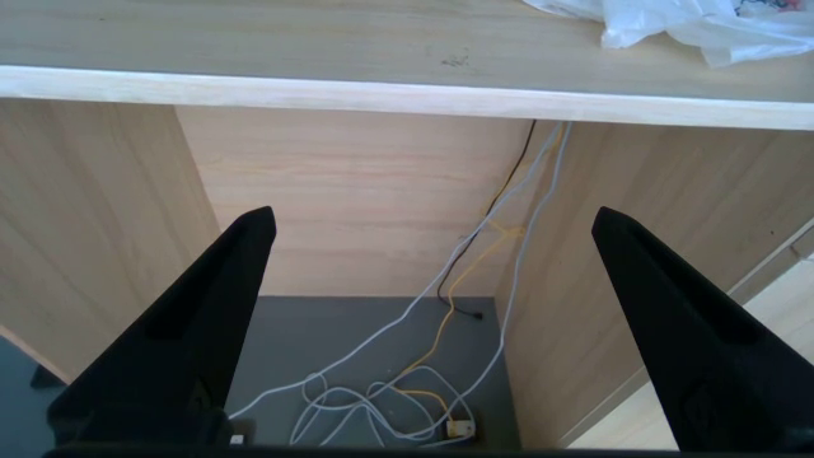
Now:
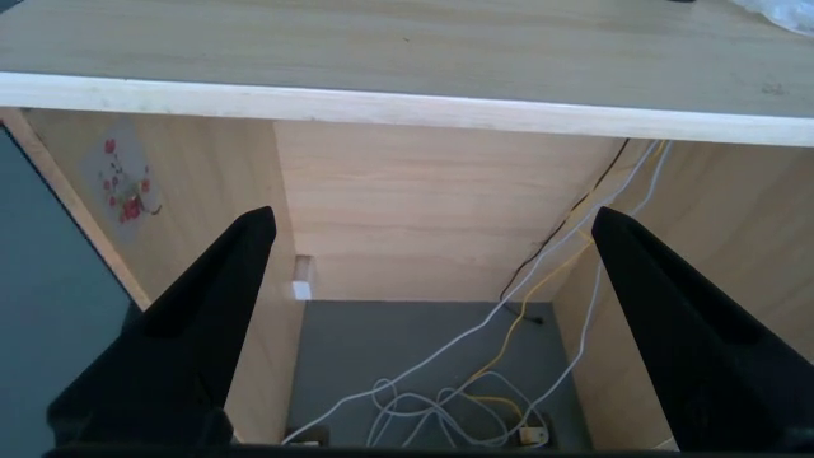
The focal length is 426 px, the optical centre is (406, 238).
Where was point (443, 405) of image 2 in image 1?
[371, 398]
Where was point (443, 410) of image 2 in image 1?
[371, 403]
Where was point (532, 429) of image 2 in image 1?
[459, 422]
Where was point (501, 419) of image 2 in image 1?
[429, 412]
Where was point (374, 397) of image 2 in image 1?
[303, 391]
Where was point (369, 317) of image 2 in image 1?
[307, 311]
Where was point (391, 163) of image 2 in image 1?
[301, 156]
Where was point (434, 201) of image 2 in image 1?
[352, 195]
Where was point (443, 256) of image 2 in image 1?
[373, 250]
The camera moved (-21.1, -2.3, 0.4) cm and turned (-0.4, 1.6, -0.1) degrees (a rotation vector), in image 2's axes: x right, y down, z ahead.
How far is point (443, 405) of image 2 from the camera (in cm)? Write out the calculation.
Same point in image 1: (371, 398)
Lens distortion: small
With the camera's turn undone = (371, 398) rotated by (0.4, -1.6, 0.1) degrees = (359, 395)
Parallax in x = 359 - 443 = -84 px
Pixels from centre = 359 - 406 = -47 px
Depth = (focal length * move right - pixels from centre * move ahead) / parallax = (426 * (-21.1) - (-47) * 0.4) / (-84) = (-8988.6 - (-18.8)) / (-84) = -8969.8 / (-84) = 106.8 cm
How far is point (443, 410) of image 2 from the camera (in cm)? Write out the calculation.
Same point in image 1: (371, 403)
Lens distortion: small
With the camera's turn undone = (371, 403) rotated by (0.4, -1.6, 0.1) degrees = (359, 400)
Parallax in x = 359 - 443 = -84 px
Pixels from centre = 359 - 406 = -47 px
Depth = (focal length * move right - pixels from centre * move ahead) / parallax = (426 * (-21.1) - (-47) * 0.4) / (-84) = (-8988.6 - (-18.8)) / (-84) = -8969.8 / (-84) = 106.8 cm
